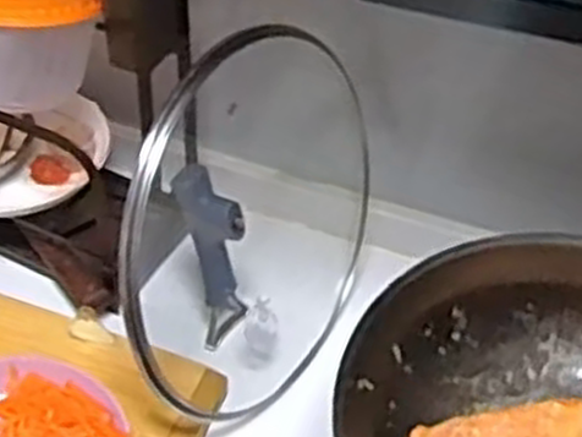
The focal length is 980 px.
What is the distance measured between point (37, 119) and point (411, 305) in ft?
1.47

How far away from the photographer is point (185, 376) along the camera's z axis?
869mm

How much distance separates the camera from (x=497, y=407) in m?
0.80

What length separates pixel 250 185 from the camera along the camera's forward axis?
1086mm

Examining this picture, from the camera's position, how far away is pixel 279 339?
948 millimetres

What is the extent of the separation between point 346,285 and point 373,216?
0.268ft

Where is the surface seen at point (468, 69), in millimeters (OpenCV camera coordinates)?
(197, -170, 1162)

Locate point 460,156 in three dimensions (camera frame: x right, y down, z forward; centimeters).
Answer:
(19.2, -7.3, 118.7)

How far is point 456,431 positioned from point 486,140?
0.48 metres

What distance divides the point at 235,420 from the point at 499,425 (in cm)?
23.5

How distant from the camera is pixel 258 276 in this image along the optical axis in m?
0.98

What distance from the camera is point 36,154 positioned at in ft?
3.24

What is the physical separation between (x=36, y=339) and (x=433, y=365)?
0.37 metres

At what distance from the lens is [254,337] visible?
0.90 m

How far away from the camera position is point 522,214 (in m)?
1.18

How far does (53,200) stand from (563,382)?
1.600 feet

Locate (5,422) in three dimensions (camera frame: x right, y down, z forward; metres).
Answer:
(-0.247, 0.177, 0.816)

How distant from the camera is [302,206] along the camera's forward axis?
1093 millimetres
